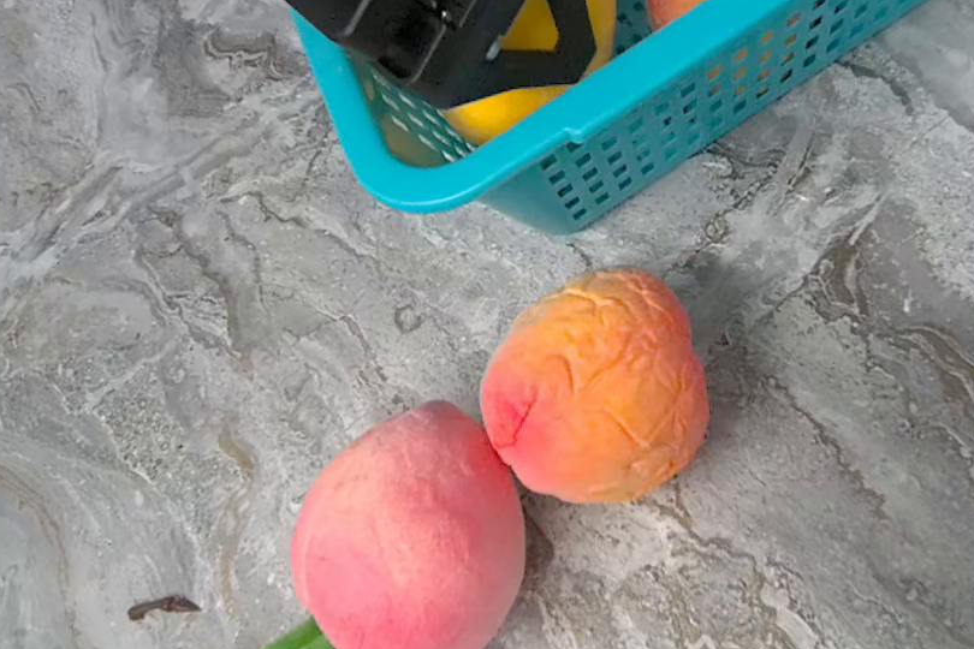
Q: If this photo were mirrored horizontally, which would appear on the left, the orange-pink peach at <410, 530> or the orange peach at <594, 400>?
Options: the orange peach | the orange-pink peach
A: the orange peach
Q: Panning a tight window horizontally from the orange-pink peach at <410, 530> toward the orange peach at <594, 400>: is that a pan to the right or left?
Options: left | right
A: right
